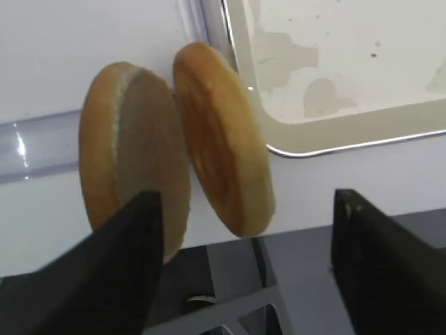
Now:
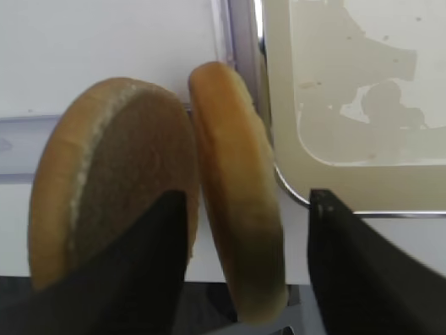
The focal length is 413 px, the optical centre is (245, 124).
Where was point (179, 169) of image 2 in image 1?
[171, 138]
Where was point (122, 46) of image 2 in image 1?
[108, 47]
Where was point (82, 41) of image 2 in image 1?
[73, 46]
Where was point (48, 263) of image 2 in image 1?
[100, 190]
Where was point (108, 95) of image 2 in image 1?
[120, 71]
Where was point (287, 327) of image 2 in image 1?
[269, 305]
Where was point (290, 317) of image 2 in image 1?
[269, 296]
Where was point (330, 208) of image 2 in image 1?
on the gripper
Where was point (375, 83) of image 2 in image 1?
[314, 53]
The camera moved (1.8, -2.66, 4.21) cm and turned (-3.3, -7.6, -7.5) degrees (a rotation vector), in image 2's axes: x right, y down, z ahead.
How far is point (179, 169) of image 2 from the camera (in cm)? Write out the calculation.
In image 1: (171, 138)
Lens distortion: small
With the camera's turn undone = (171, 138) rotated by (3.3, 7.6, 7.5) degrees = (227, 108)
Disparity in y = 108 - 169 = -61 px
Pixels from centre = 108 - 124 = -16 px
Depth = (focal length × move down - pixels from centre × move ahead) / disparity = (413 × (-2.66) - (-16) × 4.21) / (-61) = (-1098.58 - (-67.36)) / (-61) = -1031.22 / (-61) = 16.9 cm
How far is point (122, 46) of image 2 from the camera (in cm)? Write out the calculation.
In image 1: (108, 47)
Lens distortion: small
With the camera's turn undone = (108, 47) rotated by (3.3, 7.6, 7.5) degrees = (177, 12)
Disparity in x = 177 - 122 = 55 px
Pixels from centre = 177 - 245 = -68 px
Depth = (focal length × move right - pixels from centre × move ahead) / disparity = (413 × 1.8 - (-68) × 4.21) / 55 = (743.4 - (-286.28)) / 55 = 1029.68 / 55 = 18.7 cm
